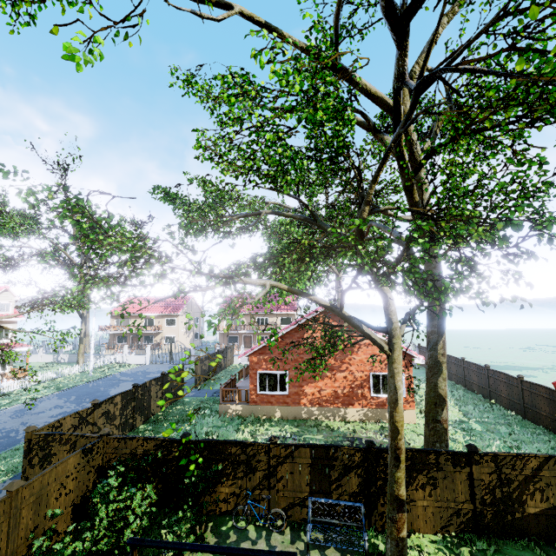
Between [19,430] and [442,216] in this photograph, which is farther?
[19,430]

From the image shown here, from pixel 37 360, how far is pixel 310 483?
4692cm

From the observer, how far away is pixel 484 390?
20719 millimetres

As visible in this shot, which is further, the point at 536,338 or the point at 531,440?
the point at 536,338

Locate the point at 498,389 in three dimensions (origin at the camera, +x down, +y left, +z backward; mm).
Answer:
(7686, -15163, -19141)

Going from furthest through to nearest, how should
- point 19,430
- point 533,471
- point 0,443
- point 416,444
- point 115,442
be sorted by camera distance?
point 19,430, point 0,443, point 416,444, point 115,442, point 533,471

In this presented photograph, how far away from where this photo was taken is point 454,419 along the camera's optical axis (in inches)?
664

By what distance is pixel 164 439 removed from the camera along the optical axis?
31.4ft

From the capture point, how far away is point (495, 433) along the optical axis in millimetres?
14984

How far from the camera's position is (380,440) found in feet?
46.8

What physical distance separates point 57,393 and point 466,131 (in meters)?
32.6

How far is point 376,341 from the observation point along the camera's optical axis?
768 cm

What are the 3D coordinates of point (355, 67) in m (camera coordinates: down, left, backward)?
(-7.77, -2.87, -10.26)

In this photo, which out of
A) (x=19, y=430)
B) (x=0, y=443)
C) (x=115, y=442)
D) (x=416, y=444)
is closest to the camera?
(x=115, y=442)

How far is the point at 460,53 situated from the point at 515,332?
9893 centimetres

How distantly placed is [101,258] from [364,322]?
23.4 feet

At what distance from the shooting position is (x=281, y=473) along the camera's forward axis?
900 cm

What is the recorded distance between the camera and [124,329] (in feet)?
171

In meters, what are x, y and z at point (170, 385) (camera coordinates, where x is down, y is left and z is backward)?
(7.83, 7.83, -20.28)

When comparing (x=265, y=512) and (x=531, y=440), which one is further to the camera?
(x=531, y=440)

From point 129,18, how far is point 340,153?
651 centimetres

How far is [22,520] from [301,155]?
12072mm

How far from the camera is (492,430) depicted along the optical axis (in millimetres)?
15312
